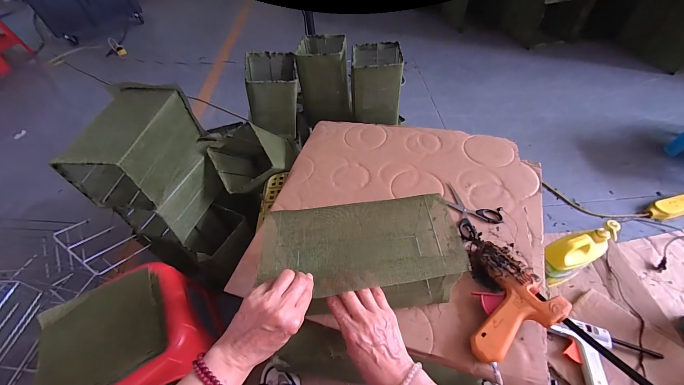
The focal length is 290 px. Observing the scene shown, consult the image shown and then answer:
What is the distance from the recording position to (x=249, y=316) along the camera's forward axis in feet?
1.06

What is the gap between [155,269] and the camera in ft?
2.06

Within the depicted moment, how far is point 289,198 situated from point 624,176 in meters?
1.21

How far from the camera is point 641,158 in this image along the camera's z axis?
3.490ft

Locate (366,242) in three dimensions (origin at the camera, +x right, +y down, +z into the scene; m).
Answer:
(0.036, 0.075, 0.428)

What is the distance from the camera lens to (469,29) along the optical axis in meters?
1.93

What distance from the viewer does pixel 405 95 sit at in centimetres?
150.7

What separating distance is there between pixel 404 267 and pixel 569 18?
2018 millimetres

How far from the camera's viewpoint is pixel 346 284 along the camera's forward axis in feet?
1.27

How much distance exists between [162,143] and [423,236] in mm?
594

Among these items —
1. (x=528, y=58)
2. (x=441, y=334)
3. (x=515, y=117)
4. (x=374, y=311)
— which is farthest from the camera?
(x=528, y=58)

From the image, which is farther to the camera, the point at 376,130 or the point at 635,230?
the point at 635,230

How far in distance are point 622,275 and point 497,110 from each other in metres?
0.85

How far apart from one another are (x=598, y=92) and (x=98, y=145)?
6.491 feet

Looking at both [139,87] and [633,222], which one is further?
[633,222]

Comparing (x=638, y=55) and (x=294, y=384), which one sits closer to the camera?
(x=294, y=384)

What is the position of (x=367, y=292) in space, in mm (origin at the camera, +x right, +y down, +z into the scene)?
(34, 132, 381)

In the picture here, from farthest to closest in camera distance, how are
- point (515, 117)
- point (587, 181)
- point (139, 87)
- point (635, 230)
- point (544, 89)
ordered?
point (544, 89), point (515, 117), point (587, 181), point (635, 230), point (139, 87)

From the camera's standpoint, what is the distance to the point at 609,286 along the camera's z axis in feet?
2.67

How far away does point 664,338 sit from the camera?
700 mm

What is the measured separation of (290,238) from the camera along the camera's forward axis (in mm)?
451

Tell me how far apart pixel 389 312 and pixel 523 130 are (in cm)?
118.3

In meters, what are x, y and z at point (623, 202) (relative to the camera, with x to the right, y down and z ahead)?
(0.978, 0.035, 0.998)
